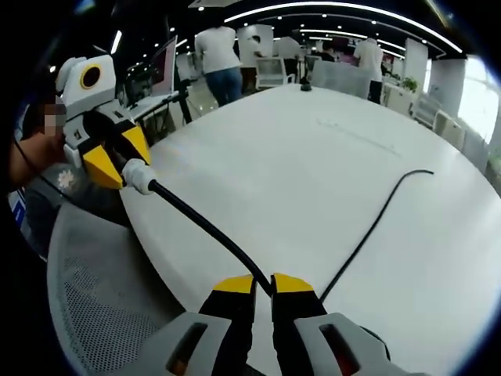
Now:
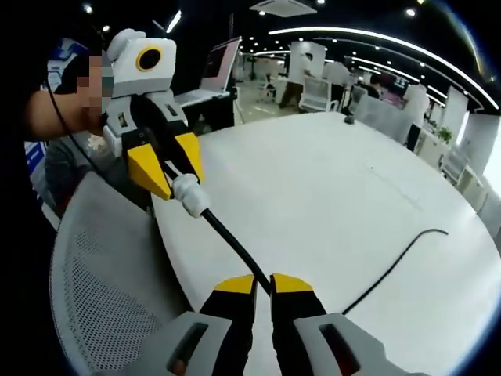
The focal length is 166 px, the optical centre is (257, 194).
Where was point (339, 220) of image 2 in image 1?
[310, 180]
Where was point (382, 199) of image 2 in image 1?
[353, 151]
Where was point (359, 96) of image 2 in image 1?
[313, 64]
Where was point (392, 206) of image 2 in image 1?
[365, 155]
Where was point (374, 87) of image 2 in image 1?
[328, 53]
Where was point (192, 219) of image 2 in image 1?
[166, 219]
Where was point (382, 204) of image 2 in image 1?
[354, 156]
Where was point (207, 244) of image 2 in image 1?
[183, 237]
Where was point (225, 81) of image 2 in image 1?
[171, 81]
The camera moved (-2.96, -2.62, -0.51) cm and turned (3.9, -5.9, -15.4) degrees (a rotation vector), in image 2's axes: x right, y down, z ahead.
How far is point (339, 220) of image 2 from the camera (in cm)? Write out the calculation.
Match in image 1: (310, 180)
Lens distortion: too large to triangulate
Depth by eye ≈ 30.3 cm
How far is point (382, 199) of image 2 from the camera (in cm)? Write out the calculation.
Match in image 1: (353, 151)
Lens distortion: too large to triangulate
Depth by eye ≈ 34.9 cm
